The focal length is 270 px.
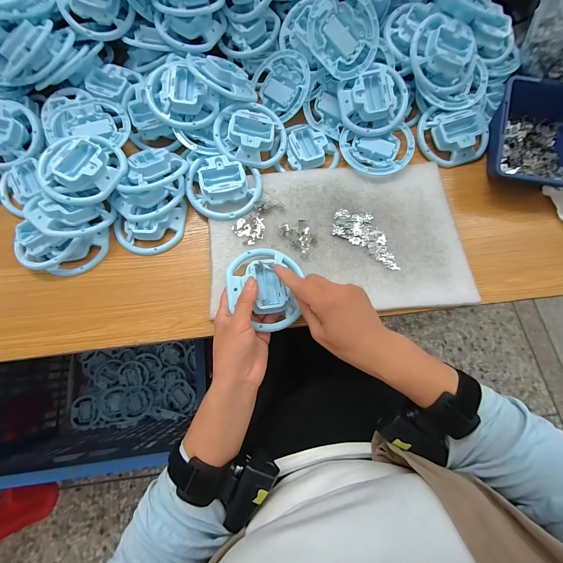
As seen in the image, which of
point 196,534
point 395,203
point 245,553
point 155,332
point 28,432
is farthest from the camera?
point 28,432

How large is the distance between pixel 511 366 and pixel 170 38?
1319mm

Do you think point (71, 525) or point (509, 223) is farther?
point (71, 525)

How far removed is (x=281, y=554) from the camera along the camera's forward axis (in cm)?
18.8

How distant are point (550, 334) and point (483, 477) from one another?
1087 millimetres

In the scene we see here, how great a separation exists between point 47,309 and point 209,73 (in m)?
0.380

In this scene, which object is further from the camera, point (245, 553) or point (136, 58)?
point (136, 58)

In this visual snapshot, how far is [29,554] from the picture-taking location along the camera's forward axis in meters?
0.854

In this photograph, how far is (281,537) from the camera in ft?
0.651

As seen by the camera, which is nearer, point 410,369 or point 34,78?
point 410,369

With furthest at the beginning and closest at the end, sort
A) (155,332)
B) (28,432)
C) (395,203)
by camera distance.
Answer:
(28,432) > (395,203) > (155,332)

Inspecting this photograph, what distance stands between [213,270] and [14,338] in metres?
0.265

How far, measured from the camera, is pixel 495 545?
0.521 ft

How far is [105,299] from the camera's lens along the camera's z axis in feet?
1.173

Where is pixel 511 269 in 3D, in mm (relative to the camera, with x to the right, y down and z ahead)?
(307, -17, 370)

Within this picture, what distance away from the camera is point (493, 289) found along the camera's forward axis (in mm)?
360

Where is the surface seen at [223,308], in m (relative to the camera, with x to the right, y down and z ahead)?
(-0.067, 0.031, 0.317)

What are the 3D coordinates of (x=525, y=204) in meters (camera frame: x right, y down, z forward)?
(0.350, -0.112, 0.394)

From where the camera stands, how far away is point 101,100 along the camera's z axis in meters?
0.392

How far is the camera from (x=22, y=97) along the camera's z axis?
41.3 centimetres

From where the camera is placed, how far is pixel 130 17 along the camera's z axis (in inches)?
15.53

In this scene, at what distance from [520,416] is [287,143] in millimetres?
413

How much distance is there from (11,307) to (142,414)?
0.672m
